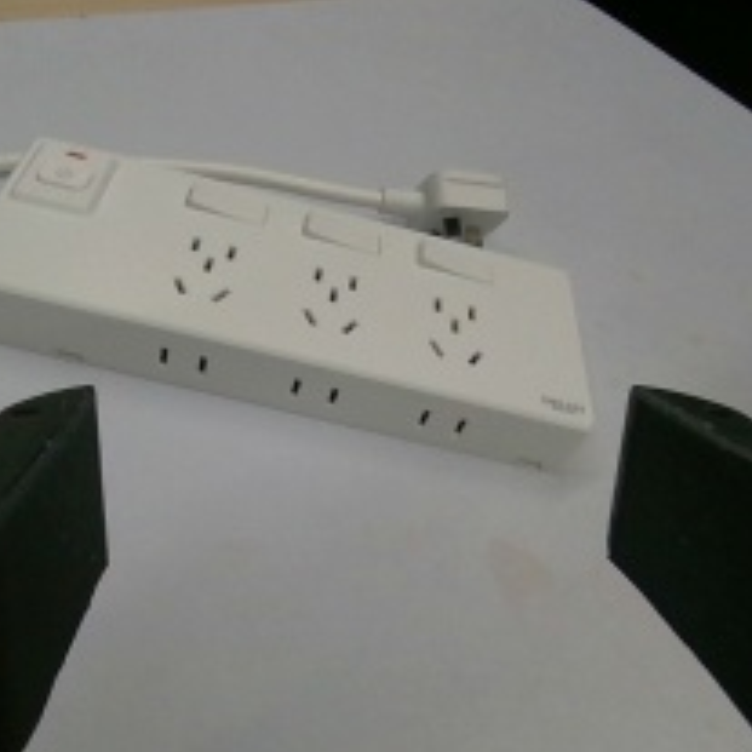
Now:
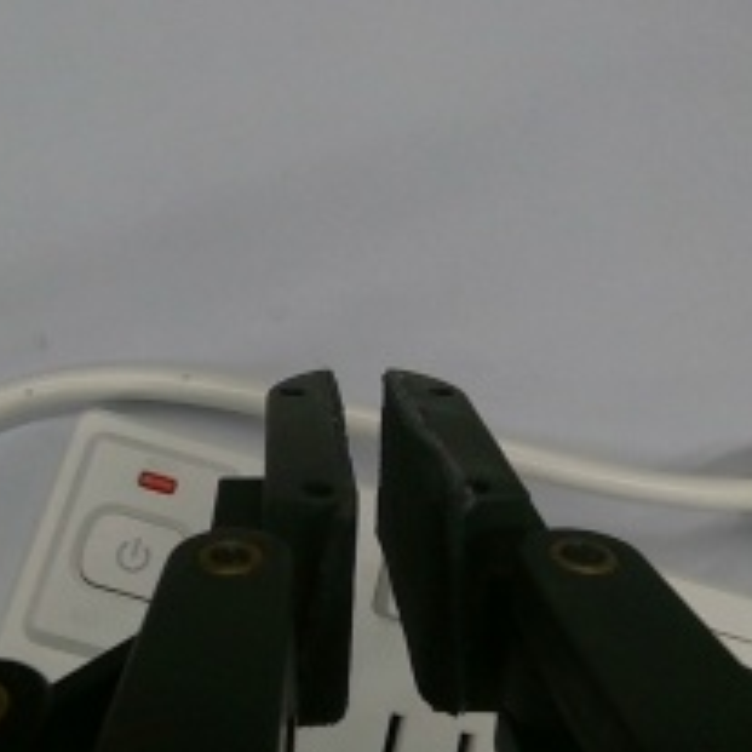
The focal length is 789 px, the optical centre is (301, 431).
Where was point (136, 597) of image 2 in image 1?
[65, 184]
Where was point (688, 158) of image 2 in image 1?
[358, 117]
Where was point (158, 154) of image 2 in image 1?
[73, 94]
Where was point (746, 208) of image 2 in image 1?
[389, 136]
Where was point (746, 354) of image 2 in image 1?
[390, 182]
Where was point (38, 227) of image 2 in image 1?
[6, 113]
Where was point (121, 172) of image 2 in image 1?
[52, 98]
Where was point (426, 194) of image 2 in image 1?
[219, 118]
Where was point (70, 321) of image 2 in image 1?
[24, 146]
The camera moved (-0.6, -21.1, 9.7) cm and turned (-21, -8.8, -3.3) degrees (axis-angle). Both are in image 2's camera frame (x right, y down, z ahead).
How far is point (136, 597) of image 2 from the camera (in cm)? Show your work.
In image 1: (65, 184)
Lens distortion: small
With the camera's turn undone = (65, 184) rotated by (21, 8.8, 3.3) degrees = (184, -190)
Shift in y = -190 - 597 = -787 px
Pixels from centre = -190 - 431 = -621 px
Depth = (focal length * move down - pixels from centre * move ahead) / shift = (789 * (-21.1) - (-621) * 9.7) / (-787) = (-16647.9 - (-6023.7)) / (-787) = -10624.2 / (-787) = 13.5 cm
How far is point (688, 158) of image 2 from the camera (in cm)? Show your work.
In image 1: (358, 117)
Lens distortion: small
With the camera's turn undone = (358, 117) rotated by (21, 8.8, 3.3) degrees = (550, -306)
Shift in y = -306 - 158 = -464 px
Pixels from centre = -306 - 431 = -737 px
Depth = (focal length * move down - pixels from centre * move ahead) / shift = (789 * (-21.1) - (-737) * 9.7) / (-464) = (-16647.9 - (-7148.9)) / (-464) = -9499 / (-464) = 20.5 cm
